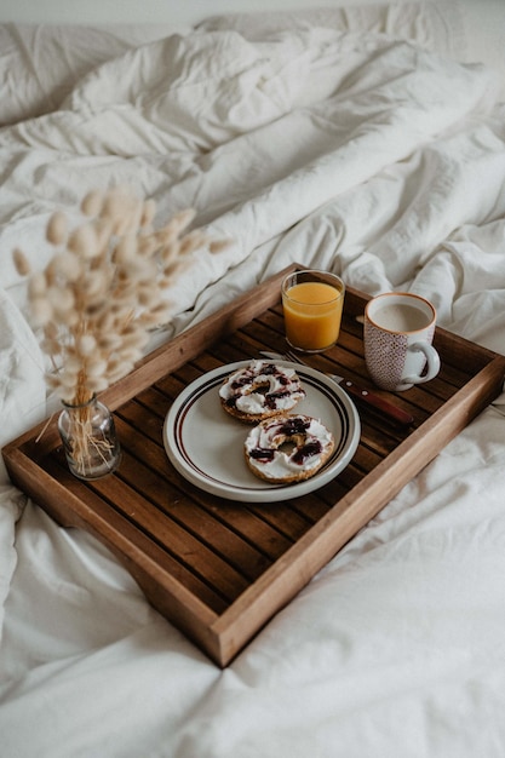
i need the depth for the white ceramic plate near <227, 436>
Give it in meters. about 1.28 m
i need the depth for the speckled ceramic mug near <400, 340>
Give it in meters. about 1.29 m
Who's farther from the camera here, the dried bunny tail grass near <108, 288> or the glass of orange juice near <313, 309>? the glass of orange juice
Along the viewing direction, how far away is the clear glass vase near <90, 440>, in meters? about 1.21 m
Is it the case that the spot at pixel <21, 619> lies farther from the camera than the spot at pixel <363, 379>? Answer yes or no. no
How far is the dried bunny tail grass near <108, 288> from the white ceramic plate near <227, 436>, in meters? about 0.29 m
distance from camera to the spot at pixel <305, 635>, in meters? about 1.09 m
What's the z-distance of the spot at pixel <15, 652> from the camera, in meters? about 1.14 m
